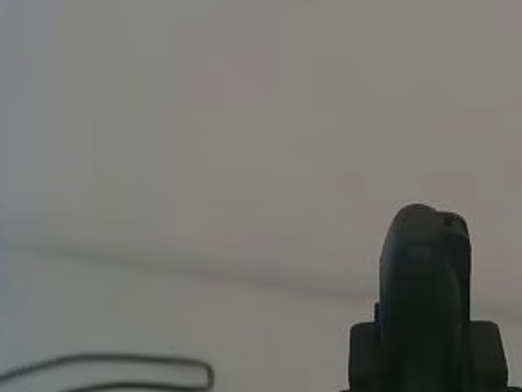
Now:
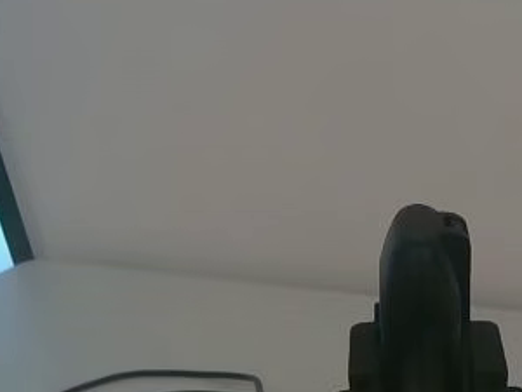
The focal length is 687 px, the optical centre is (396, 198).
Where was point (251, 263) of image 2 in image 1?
[206, 261]
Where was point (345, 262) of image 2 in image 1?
[299, 263]
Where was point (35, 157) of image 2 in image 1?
out of view
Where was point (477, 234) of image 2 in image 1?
hidden
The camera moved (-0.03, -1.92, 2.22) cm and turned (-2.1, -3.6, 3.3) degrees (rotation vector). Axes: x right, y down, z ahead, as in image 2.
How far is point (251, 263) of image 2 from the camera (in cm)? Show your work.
Match in image 1: (206, 261)
Lens distortion: small
Without the rotation = (206, 261) rotated by (2.1, 3.6, -3.3) degrees = (255, 244)
Parallax in y = 244 − 263 = -19 px
Pixels from centre = 244 − 198 = 46 px
Depth = (focal length × move down − pixels from centre × move ahead) / parallax = (687 × (-1.92) − 46 × 2.22) / (-19) = (-1319.04 − 102.12) / (-19) = -1421.16 / (-19) = 74.8 cm
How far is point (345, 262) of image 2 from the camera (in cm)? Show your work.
Match in image 1: (299, 263)
Lens distortion: small
Without the rotation = (299, 263) rotated by (2.1, 3.6, -3.3) degrees = (346, 242)
Parallax in y = 242 − 262 = -20 px
Pixels from centre = 242 − 198 = 44 px
Depth = (focal length × move down − pixels from centre × move ahead) / parallax = (687 × (-1.92) − 44 × 2.22) / (-20) = (-1319.04 − 97.68) / (-20) = -1416.72 / (-20) = 70.8 cm
